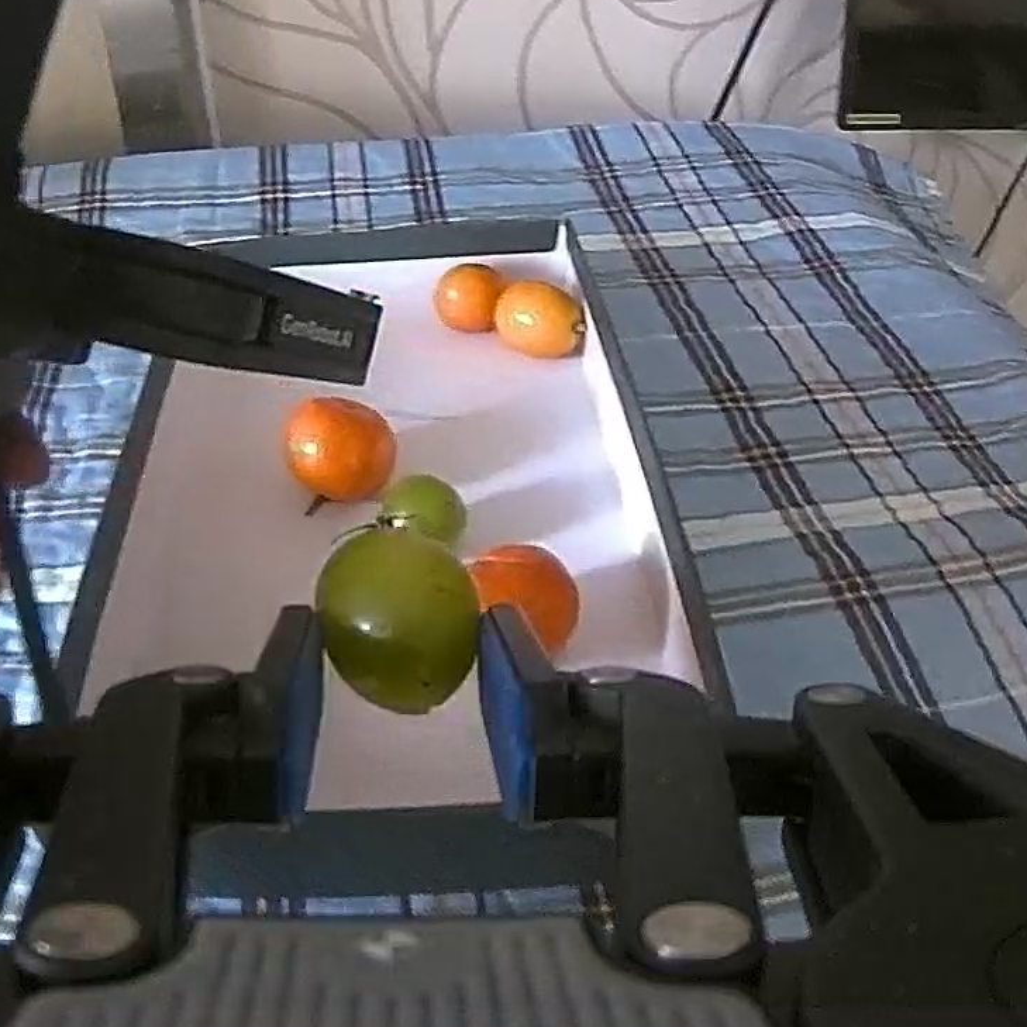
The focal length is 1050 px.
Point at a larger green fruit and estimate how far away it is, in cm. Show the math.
Position in the image: (395, 599)
Edges: (396, 530), (396, 712)
Apparent size = 712 - 530 = 182 px
Physical size ~ 2.5 cm
Distance = focal length * physical size / apparent size = 1050 * 2.5 / 182 = 14.4 cm
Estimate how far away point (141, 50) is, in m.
0.664
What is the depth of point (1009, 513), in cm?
33.6
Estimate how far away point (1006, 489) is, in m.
0.352
